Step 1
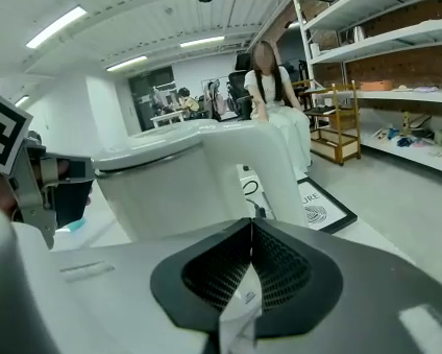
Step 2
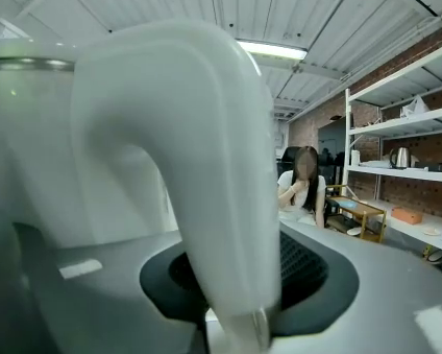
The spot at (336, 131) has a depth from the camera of 75 inches.
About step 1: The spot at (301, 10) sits 40 inches from the camera.
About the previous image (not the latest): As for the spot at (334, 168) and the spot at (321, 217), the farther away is the spot at (334, 168).
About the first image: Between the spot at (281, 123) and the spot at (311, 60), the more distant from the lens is the spot at (311, 60).
